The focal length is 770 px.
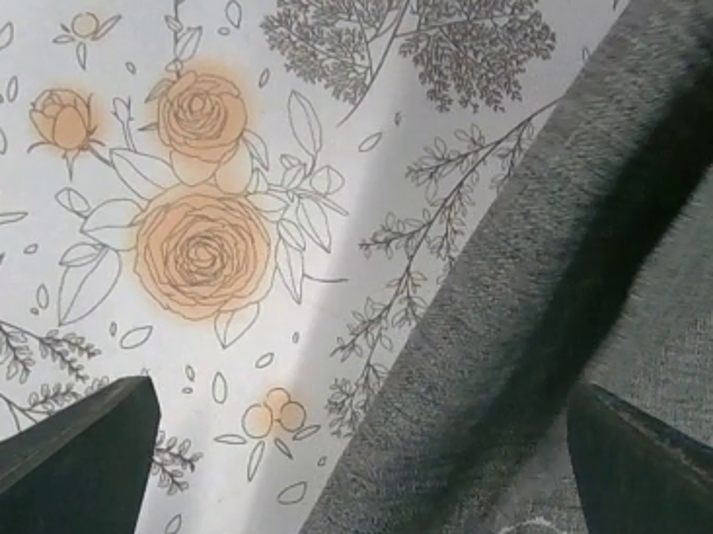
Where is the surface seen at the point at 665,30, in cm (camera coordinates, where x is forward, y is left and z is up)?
(13.6, -5.5, 4.2)

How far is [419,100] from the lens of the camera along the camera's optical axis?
0.775 feet

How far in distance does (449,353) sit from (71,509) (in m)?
0.079

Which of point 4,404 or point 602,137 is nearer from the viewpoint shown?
point 602,137

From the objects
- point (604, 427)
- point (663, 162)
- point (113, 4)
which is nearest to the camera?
point (604, 427)

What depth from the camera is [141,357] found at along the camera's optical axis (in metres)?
0.217

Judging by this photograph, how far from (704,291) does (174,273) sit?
15.7 centimetres

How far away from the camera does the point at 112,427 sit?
12.5 cm

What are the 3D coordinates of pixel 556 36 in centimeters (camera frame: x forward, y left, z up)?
(24.3, -6.3, 7.3)

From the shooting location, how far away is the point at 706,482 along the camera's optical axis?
0.091 m

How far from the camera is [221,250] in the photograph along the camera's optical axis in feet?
0.733

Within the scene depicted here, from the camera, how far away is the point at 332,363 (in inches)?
8.70

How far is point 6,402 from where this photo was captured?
211mm

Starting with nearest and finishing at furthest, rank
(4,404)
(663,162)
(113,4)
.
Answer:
(663,162) < (4,404) < (113,4)

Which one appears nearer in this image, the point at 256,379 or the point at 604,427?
the point at 604,427

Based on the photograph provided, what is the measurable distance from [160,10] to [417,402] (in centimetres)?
14.8

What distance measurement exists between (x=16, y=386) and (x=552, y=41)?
191mm

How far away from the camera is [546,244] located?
14.8 cm

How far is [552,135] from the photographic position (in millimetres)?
148

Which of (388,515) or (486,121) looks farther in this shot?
(486,121)

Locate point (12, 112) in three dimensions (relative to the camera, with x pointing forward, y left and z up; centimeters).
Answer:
(22.5, 10.0, 4.5)

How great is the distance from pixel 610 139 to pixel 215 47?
0.135m
